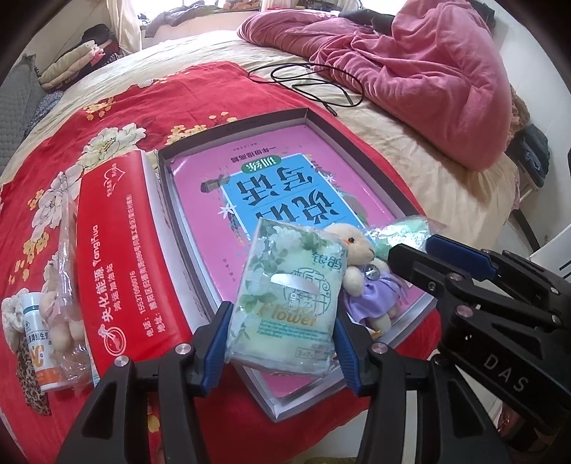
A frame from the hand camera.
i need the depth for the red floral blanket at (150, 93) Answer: ~13.7in.
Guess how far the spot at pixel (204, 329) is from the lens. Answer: ~3.6in.
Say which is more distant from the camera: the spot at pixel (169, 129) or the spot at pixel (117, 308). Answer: The spot at pixel (169, 129).
